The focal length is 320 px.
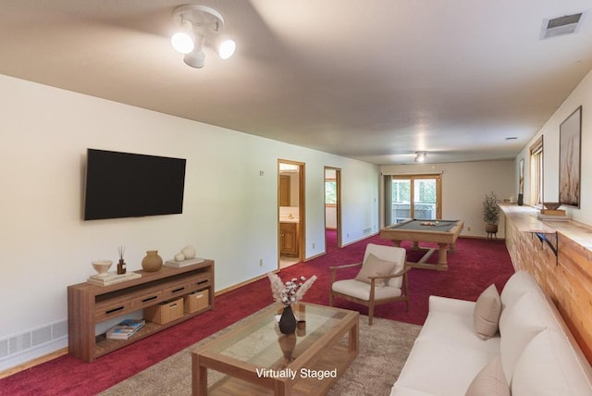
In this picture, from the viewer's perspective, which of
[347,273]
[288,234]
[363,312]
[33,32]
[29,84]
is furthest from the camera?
[288,234]

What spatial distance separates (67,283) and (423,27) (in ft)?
11.7

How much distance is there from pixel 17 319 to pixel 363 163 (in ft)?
28.6

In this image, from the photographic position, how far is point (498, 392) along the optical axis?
4.25ft

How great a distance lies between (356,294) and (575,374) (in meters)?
2.57

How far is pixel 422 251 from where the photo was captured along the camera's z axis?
7.73 meters

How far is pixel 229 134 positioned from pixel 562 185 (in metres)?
4.05

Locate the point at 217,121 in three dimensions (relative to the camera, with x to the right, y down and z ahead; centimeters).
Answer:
(-104, -102, 430)

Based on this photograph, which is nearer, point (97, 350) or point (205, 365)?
point (205, 365)

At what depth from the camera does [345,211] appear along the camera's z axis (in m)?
8.59

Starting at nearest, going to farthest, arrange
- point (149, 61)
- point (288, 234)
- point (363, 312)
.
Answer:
1. point (149, 61)
2. point (363, 312)
3. point (288, 234)

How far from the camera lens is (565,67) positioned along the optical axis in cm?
238

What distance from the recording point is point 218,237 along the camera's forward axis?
4.69 meters

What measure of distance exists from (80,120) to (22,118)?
46 centimetres

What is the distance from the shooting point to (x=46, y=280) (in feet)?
9.49

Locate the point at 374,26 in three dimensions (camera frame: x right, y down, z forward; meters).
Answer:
(0.43, -0.95, 1.79)

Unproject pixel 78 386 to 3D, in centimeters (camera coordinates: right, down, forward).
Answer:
(-166, 144, 247)

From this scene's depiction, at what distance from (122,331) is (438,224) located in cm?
643

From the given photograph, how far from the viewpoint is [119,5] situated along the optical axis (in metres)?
1.60

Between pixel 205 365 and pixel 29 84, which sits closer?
pixel 205 365

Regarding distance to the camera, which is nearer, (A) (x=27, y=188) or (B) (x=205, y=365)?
(B) (x=205, y=365)

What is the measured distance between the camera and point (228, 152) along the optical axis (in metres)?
4.82

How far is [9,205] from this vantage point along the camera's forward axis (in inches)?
105
